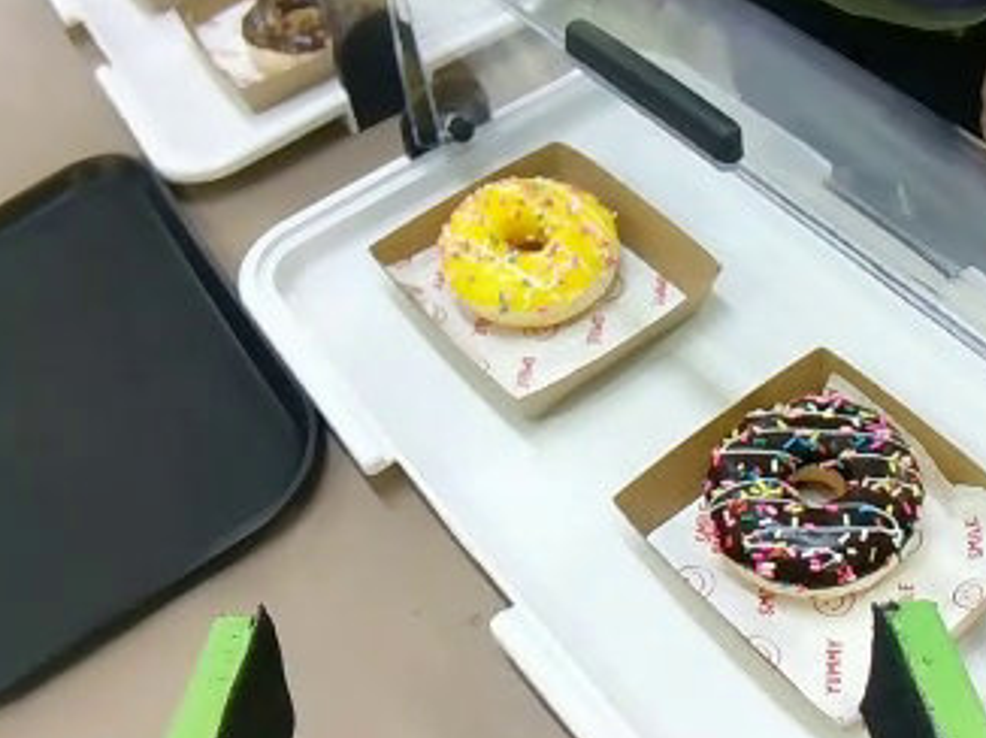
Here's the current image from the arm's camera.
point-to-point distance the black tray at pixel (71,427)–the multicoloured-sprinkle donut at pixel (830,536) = 416 millimetres.
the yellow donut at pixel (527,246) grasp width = 94 millimetres.
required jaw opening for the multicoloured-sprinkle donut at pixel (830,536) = 93 millimetres.
